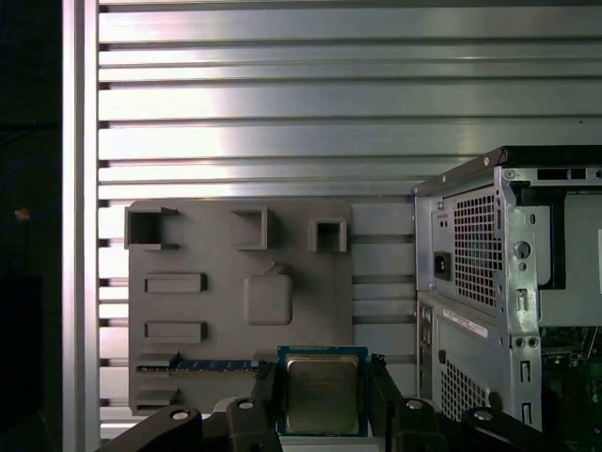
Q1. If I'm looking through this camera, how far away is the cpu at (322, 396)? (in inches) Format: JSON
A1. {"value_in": 5.7}

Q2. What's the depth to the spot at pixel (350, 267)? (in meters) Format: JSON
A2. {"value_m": 0.365}

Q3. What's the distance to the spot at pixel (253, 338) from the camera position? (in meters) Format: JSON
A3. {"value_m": 0.363}

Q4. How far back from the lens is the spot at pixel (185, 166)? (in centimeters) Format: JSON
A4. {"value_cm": 37.4}

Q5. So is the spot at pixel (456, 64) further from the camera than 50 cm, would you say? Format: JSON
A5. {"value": false}

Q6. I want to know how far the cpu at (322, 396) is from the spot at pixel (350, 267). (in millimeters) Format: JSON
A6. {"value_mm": 225}

